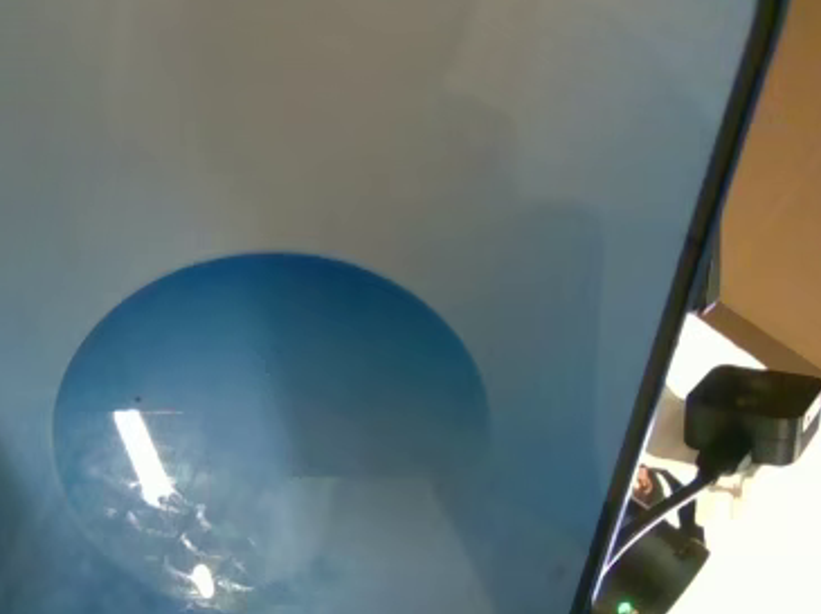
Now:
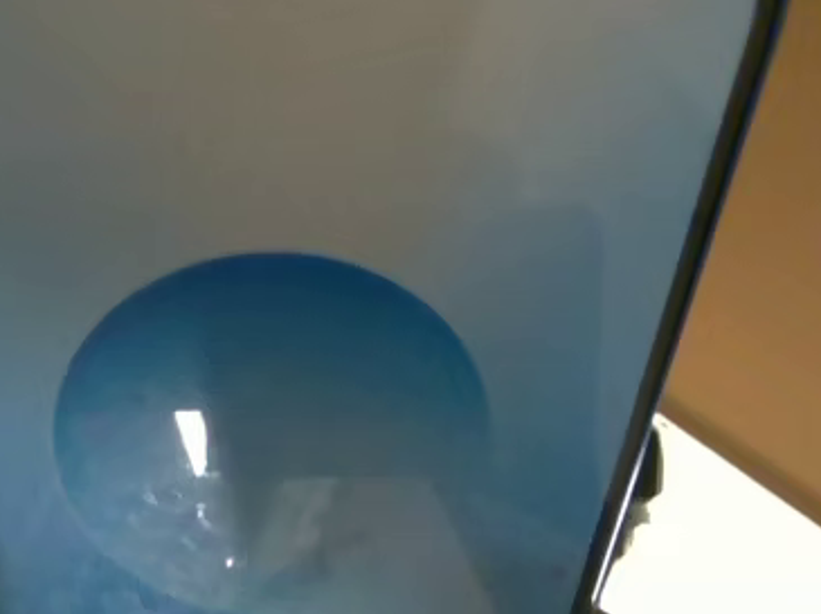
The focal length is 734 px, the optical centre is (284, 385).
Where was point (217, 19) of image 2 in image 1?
out of view
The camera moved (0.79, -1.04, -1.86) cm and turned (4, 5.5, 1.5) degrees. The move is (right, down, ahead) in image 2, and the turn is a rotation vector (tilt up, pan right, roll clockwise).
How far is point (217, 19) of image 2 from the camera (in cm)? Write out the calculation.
In image 1: out of view, so can't triangulate
Depth ≈ 5.9 cm
